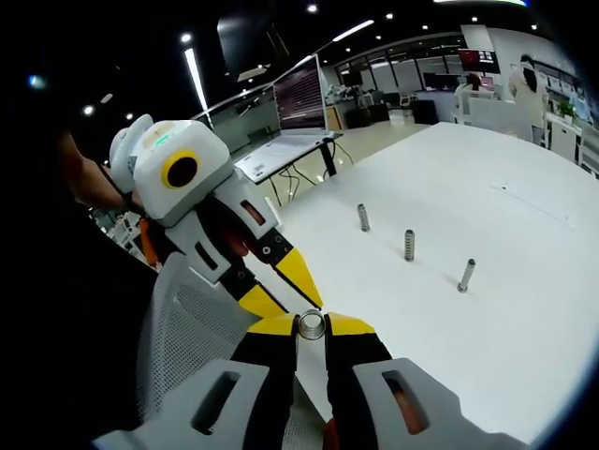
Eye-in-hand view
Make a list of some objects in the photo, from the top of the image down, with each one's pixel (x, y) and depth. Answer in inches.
- black monitor: [352, 79], 160.9 in
- silver laptop: [299, 101], 21.3 in
- gray mesh chair: [187, 325], 8.2 in

